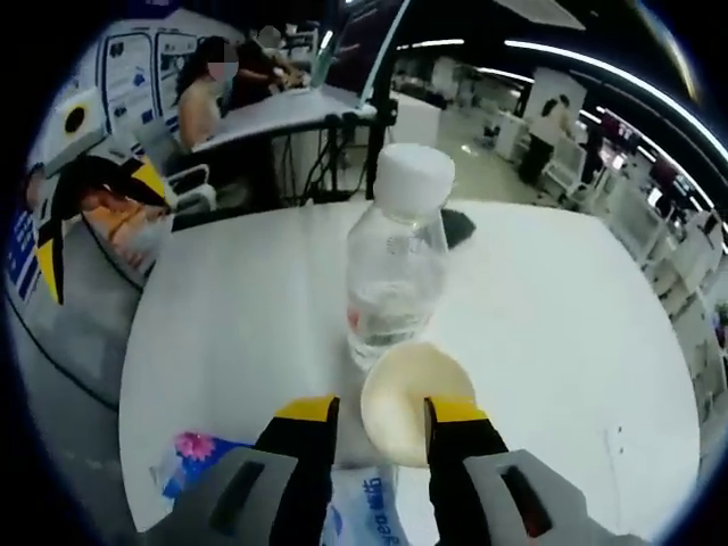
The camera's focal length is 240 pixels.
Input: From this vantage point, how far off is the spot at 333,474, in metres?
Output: 0.134 metres.
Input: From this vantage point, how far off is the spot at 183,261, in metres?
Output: 0.273 metres.
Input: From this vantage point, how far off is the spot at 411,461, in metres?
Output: 0.099 metres.
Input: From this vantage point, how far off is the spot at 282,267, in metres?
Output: 0.279 metres.
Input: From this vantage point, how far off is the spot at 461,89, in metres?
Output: 3.144 metres.
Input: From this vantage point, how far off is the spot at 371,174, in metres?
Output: 0.525 metres.
